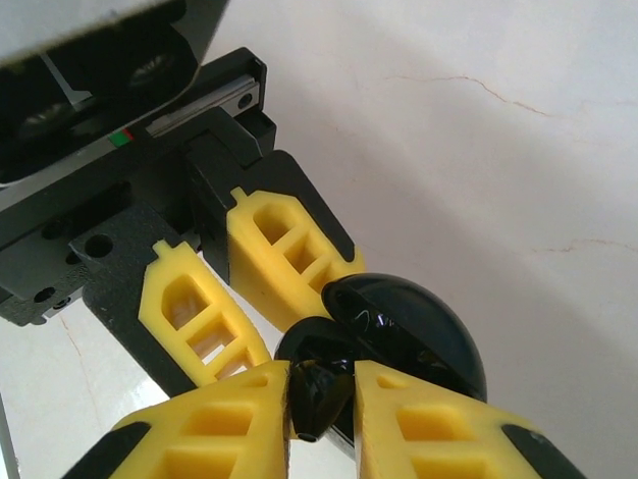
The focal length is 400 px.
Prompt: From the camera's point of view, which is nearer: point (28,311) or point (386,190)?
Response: point (28,311)

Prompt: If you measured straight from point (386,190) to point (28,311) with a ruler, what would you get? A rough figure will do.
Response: 22 centimeters

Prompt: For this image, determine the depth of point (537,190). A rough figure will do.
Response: 26 centimeters

